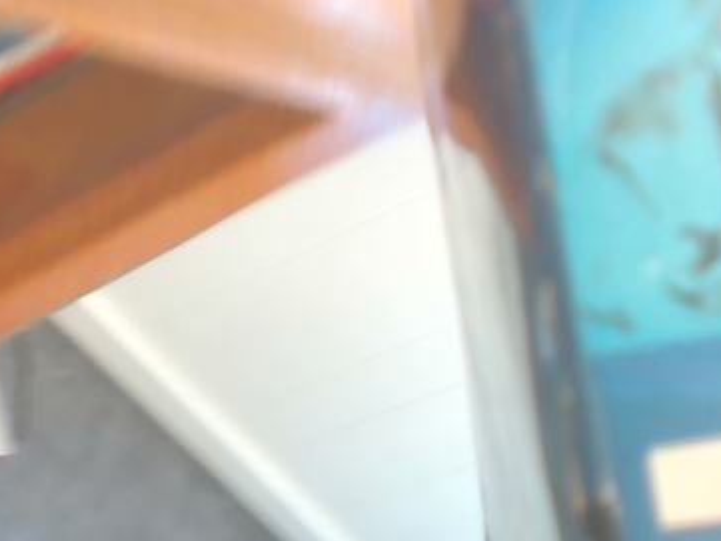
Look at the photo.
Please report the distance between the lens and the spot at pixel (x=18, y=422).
171.1cm
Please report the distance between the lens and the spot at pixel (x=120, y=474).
184.9cm
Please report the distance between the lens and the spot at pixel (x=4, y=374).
173.6cm
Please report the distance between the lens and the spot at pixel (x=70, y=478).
175.5cm
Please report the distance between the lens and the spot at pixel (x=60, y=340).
185.9cm
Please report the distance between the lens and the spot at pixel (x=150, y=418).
195.2cm
